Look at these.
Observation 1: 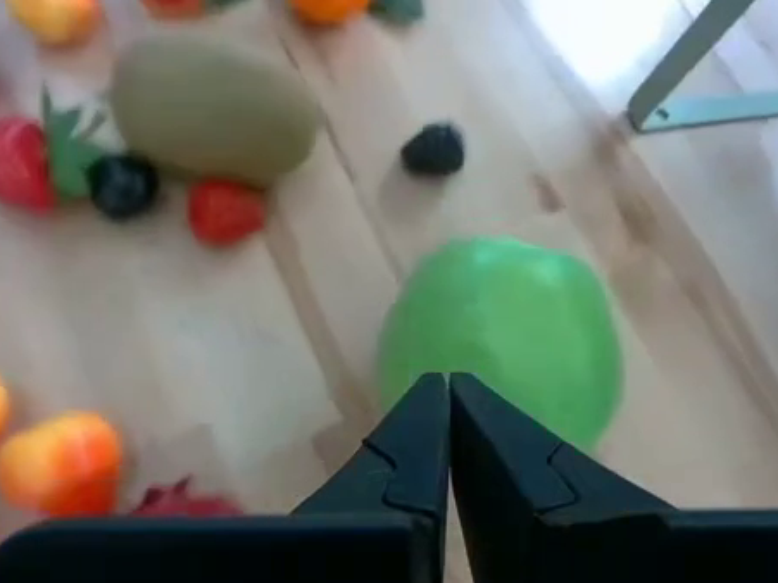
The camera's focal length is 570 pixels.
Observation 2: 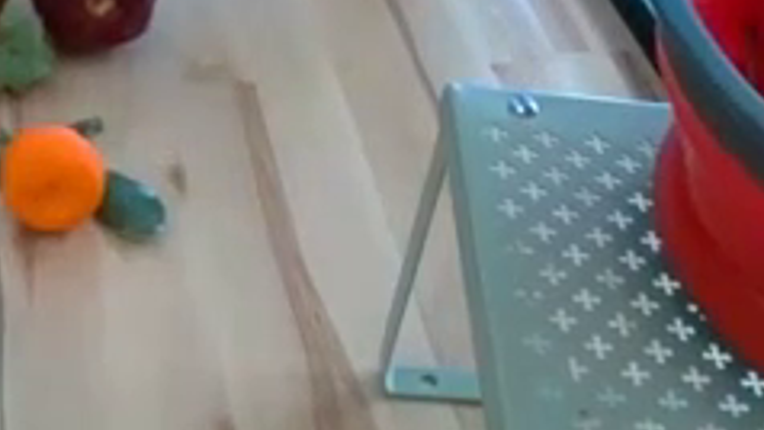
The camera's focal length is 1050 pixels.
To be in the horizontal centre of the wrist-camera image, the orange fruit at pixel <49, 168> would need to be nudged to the right.
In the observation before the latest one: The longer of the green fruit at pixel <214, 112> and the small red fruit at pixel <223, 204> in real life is the green fruit.
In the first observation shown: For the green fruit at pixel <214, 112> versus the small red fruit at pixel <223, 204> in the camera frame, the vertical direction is up.
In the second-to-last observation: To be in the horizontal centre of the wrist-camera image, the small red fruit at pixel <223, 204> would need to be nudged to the right.
